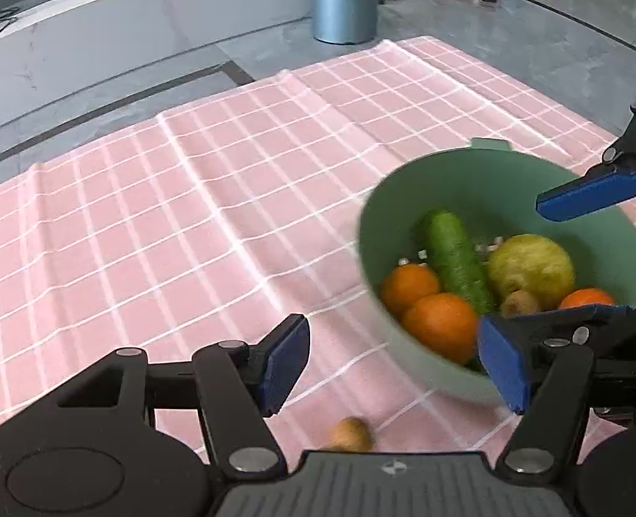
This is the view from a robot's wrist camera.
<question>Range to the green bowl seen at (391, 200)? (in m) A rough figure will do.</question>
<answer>0.32</answer>
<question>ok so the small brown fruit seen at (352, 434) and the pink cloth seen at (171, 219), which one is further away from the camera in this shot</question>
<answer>pink cloth</answer>
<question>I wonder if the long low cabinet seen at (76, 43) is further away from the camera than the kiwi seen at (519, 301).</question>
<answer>yep</answer>
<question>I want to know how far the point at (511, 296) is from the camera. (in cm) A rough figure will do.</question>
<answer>27</answer>
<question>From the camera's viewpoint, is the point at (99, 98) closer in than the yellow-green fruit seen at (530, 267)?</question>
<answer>nope</answer>
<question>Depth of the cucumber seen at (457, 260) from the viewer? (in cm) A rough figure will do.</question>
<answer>30</answer>
